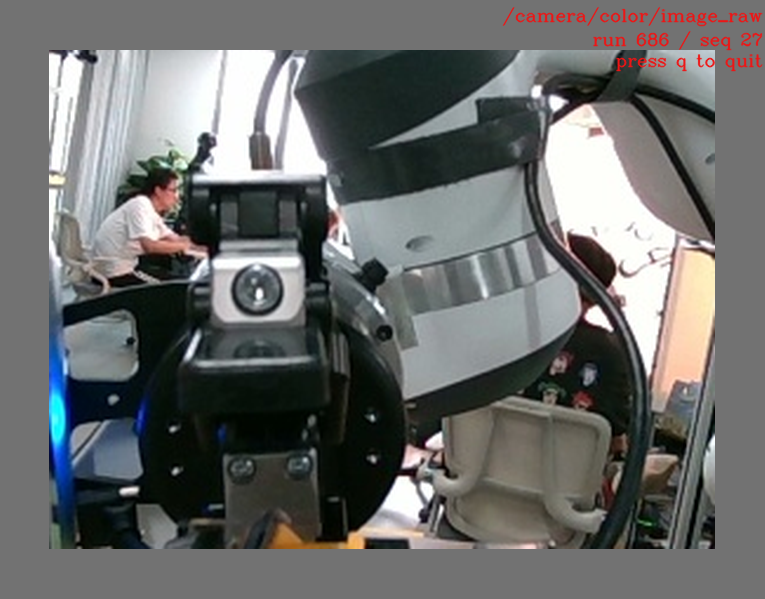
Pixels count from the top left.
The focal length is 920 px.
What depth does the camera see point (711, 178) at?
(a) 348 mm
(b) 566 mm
b
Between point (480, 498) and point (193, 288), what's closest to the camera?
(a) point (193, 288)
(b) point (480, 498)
a
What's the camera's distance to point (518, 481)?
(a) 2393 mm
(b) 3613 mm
a
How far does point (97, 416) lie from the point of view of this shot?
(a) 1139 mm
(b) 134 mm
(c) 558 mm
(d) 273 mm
d
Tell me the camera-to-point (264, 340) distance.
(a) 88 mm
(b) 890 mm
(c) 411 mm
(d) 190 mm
d
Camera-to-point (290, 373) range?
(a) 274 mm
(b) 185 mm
b
